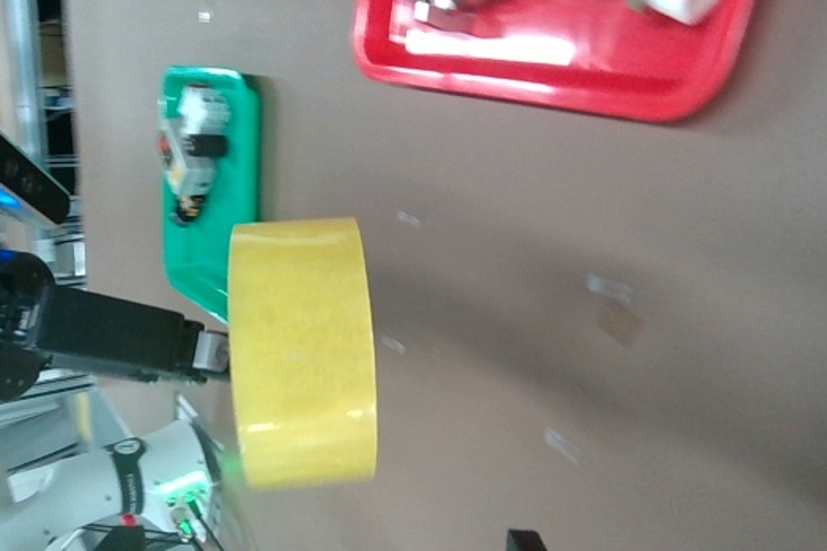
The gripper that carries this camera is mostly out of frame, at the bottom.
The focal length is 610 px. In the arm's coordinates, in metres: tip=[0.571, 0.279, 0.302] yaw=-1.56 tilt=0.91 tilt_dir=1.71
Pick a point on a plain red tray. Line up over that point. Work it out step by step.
Plain red tray: at (563, 43)
Spot straight below the gripper: (765, 345)
Error right in the image ~ -0.146 m
Error up in the image ~ 0.188 m
Image right, in the arm's axes = (cos(yaw), sin(yaw)) = (cos(-1.56), sin(-1.56)) = (0.011, -1.000)
Image up, in the arm's axes = (-sin(yaw), cos(yaw)) = (1.000, 0.011)
Move = error right * image right + error up * image up = -0.146 * (0.011, -1.000) + 0.188 * (1.000, 0.011) = (0.186, 0.148) m
Target = tip + move = (0.571, 0.279) + (0.186, 0.148) = (0.757, 0.427) m
Distance to move = sqrt(0.186**2 + 0.148**2) = 0.238 m
Lined up already (within 0.02 m)? 0.238 >= 0.02, so no
